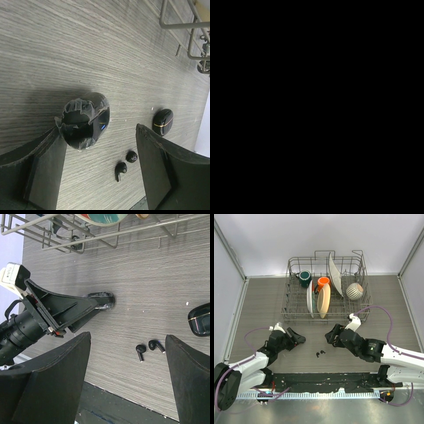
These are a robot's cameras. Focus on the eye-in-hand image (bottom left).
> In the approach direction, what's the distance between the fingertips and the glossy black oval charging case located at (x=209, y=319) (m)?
Around 0.065 meters
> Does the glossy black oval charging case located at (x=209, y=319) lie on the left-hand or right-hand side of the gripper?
Right
